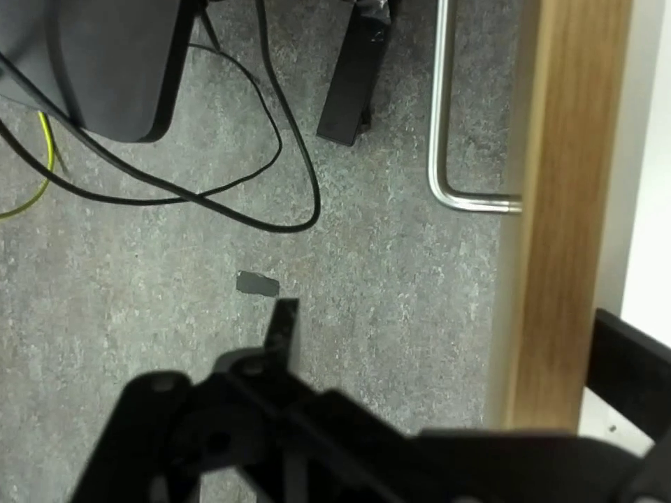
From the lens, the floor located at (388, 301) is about 102 centimeters away.
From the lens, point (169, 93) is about 25 centimeters away.
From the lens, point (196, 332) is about 116 centimeters away.
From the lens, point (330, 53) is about 98 centimeters away.
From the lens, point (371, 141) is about 97 centimeters away.
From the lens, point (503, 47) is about 88 centimeters away.
